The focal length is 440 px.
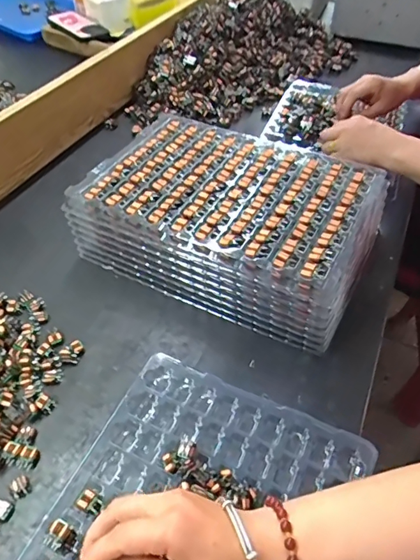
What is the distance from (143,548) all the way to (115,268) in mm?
347

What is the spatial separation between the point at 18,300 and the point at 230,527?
362mm

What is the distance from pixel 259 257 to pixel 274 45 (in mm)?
706

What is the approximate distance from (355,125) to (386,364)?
0.858m

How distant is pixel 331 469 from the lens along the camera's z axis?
0.397m

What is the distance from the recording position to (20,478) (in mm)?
395

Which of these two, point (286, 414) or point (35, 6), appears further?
point (35, 6)

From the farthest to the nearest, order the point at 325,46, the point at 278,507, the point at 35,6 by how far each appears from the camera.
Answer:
the point at 35,6, the point at 325,46, the point at 278,507

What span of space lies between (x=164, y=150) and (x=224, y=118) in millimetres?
285

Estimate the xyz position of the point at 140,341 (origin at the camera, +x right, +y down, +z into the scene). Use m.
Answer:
(-0.080, 0.070, 0.508)

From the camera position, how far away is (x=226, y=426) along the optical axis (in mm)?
427

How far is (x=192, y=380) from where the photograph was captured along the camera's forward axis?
45.2 centimetres

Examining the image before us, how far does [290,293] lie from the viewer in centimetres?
45.5

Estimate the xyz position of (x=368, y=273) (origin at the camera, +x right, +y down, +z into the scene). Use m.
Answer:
(0.205, -0.009, 0.574)

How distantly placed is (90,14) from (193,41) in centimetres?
34.3

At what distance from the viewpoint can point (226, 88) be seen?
0.876 meters

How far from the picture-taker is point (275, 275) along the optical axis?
1.498ft

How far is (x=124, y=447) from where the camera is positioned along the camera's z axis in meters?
0.418

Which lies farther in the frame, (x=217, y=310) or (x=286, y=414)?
(x=217, y=310)

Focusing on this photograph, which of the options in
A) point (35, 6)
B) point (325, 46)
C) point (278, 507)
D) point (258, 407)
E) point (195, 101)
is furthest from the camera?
point (35, 6)

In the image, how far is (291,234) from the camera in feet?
1.608

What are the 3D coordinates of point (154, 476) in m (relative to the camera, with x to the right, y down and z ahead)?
(-0.049, 0.173, 0.392)

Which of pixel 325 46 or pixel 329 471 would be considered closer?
pixel 329 471
